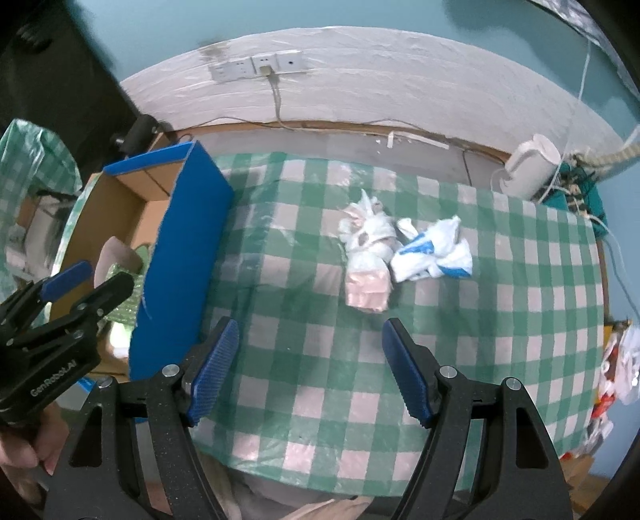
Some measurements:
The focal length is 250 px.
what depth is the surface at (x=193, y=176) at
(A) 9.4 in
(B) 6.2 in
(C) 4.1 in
(A)

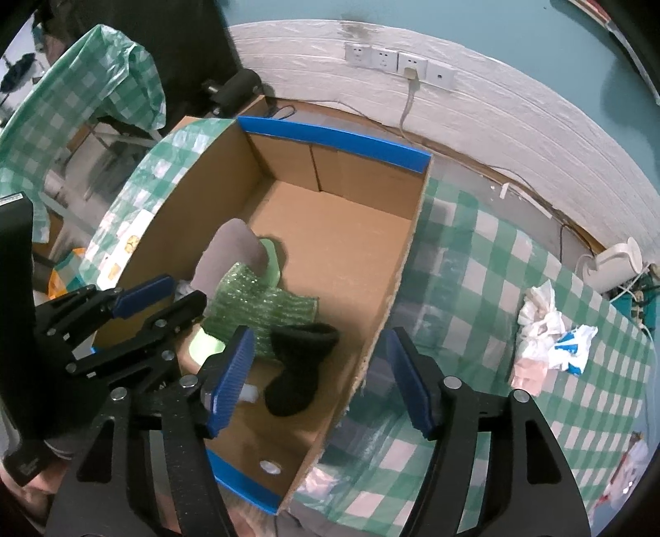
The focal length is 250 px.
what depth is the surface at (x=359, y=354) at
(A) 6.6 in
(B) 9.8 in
(B)

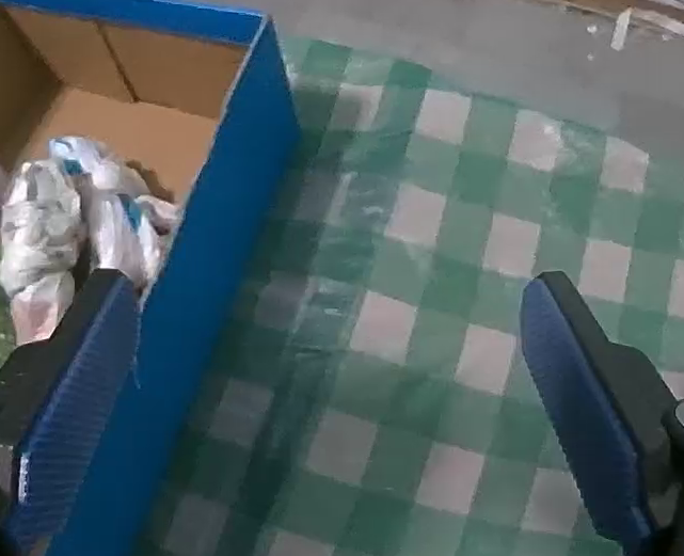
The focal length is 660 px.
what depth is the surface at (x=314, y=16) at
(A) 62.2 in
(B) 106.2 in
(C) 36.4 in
(C)

